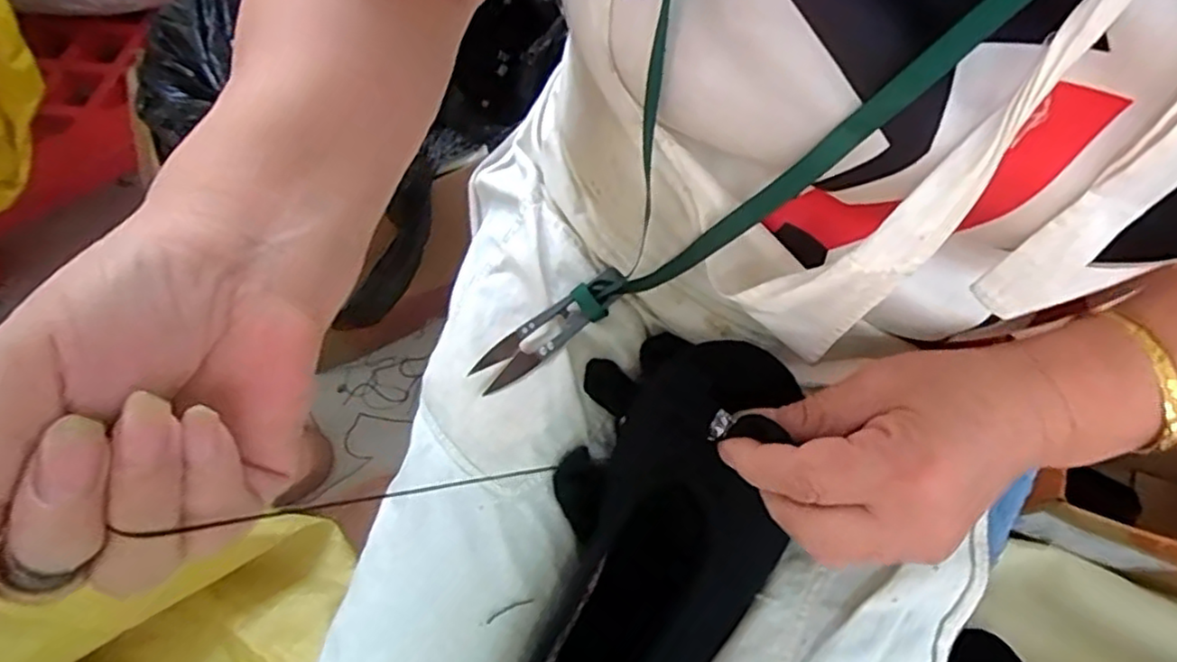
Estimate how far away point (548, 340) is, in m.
0.376
